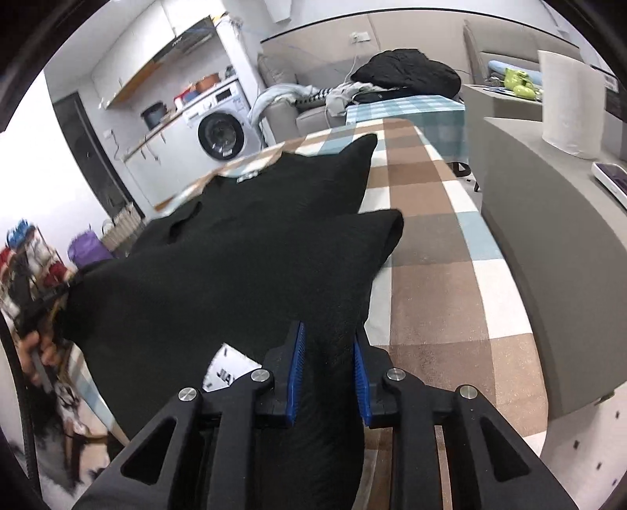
Give me the depth of the surface at (370, 356).
[A] 16.3cm
[B] 9.3cm
[B]
Out of the surface at (338, 294) and the surface at (192, 163), which one is the farther away?
[A] the surface at (338, 294)
[B] the surface at (192, 163)
[B]
Tell me the distance from the viewpoint to the surface at (424, 163).
[A] 3.5cm
[B] 7.1cm
[C] 29.2cm
[D] 14.4cm
[C]
Can you see whether the surface at (215, 303) or the surface at (516, 238) is farther from the camera?
[A] the surface at (215, 303)
[B] the surface at (516, 238)
[B]
the depth at the surface at (442, 150)?
[A] 100.9cm
[B] 23.3cm
[C] 209.9cm
[D] 48.5cm
[A]
how far apart the surface at (370, 356) and the surface at (424, 163)
[A] 6.5cm
[B] 29.6cm
[C] 13.8cm
[D] 3.0cm
[B]
